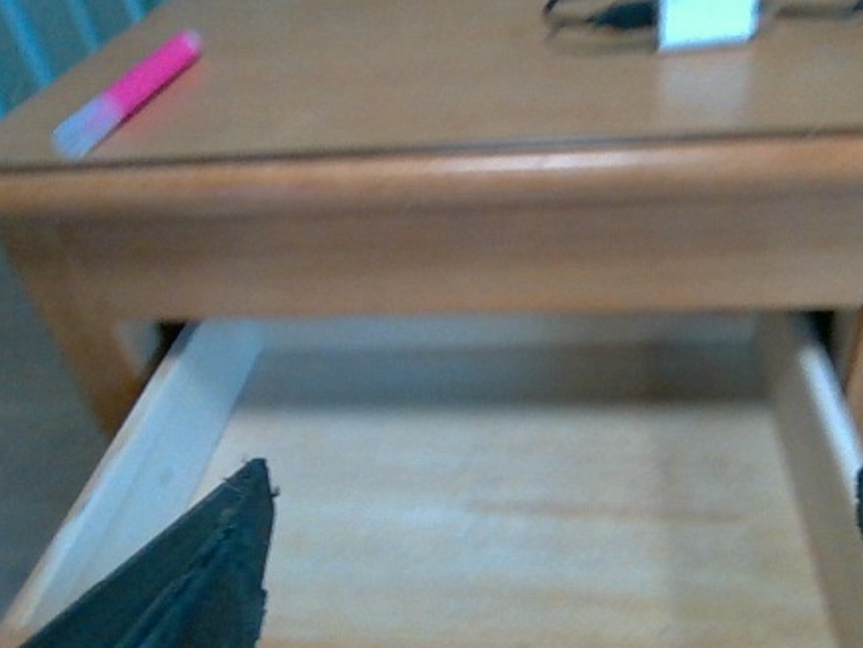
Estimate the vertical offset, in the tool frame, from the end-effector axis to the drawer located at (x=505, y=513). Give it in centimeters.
down 23.7

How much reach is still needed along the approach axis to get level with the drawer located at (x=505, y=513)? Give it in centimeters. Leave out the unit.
23.2

